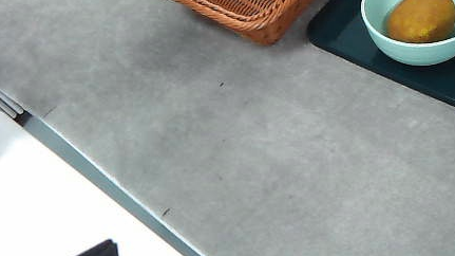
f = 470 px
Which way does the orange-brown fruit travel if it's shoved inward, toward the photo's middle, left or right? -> Left
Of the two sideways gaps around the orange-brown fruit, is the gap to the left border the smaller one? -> No
